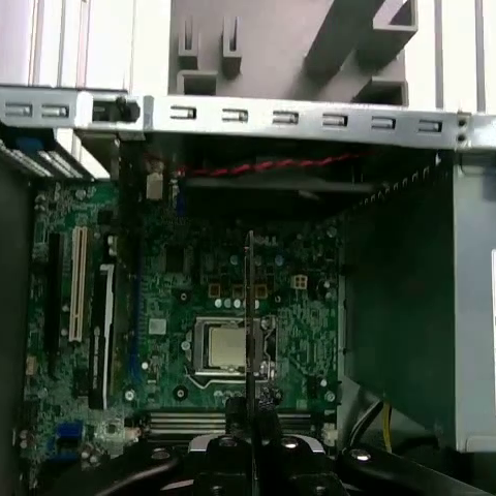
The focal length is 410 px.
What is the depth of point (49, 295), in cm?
31.3
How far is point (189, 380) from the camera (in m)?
0.321
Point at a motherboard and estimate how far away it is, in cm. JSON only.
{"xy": [110, 382], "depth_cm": 24.8}
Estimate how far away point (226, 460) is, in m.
0.103
